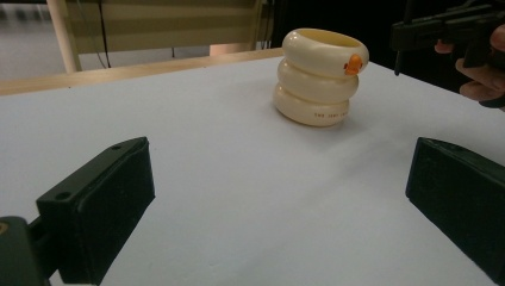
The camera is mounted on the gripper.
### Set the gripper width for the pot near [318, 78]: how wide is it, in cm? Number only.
9.9

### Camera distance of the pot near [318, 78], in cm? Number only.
29.2

